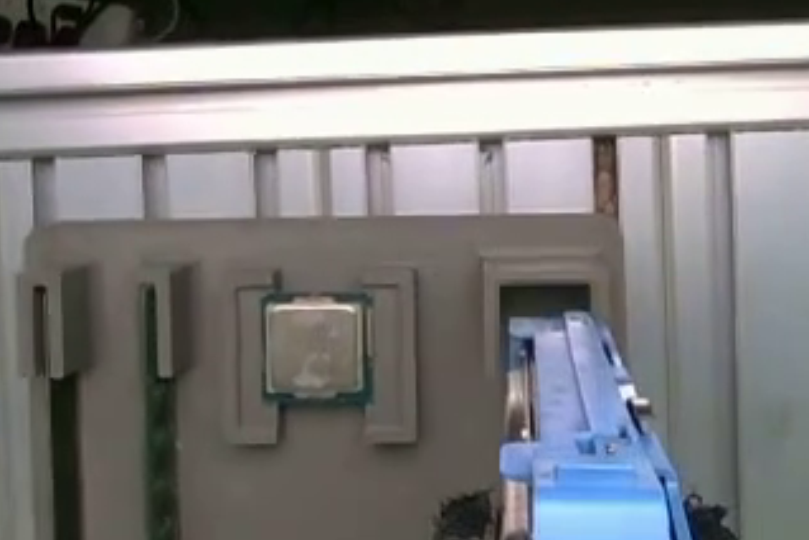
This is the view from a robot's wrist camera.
Query: width of the processor chip?
(A) 0.054 metres
(B) 0.034 metres
(C) 0.021 metres
Result: (B) 0.034 metres
Query: What's the distance from my viewpoint to the processor chip?
(A) 0.183 metres
(B) 0.333 metres
Result: (B) 0.333 metres
Query: What's the depth of the grey parts tray in this frame?
(A) 0.335 metres
(B) 0.542 metres
(C) 0.875 metres
Result: (A) 0.335 metres
